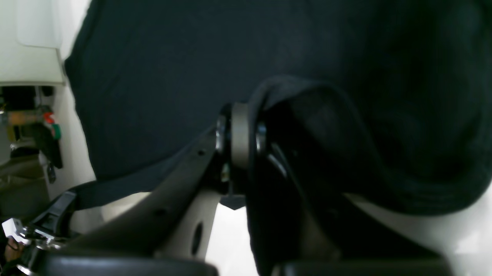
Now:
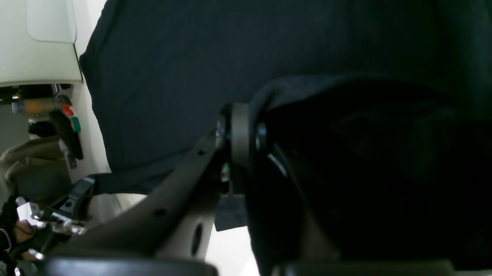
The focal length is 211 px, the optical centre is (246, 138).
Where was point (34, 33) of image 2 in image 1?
[20, 38]
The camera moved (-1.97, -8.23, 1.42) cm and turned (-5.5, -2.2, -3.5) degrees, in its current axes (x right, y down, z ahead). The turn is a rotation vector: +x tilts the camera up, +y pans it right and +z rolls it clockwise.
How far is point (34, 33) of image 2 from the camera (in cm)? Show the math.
Match in image 1: (20, 38)
Lens distortion: too large to triangulate
Depth by eye ≈ 48.7 cm
